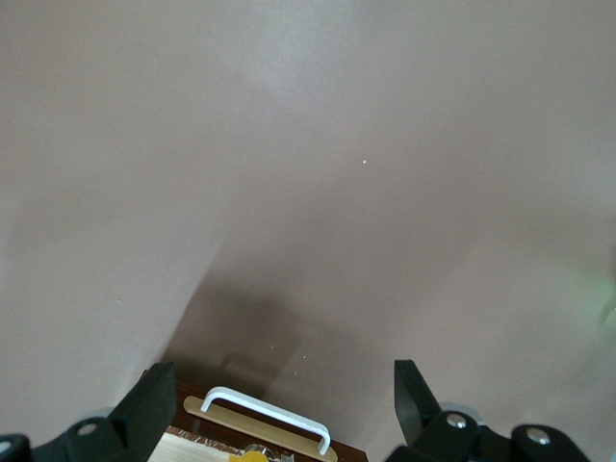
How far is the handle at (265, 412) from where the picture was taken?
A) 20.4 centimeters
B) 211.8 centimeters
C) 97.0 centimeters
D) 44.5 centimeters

D

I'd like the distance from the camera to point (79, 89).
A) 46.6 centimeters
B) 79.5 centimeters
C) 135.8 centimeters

A

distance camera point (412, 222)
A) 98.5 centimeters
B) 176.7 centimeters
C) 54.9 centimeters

C

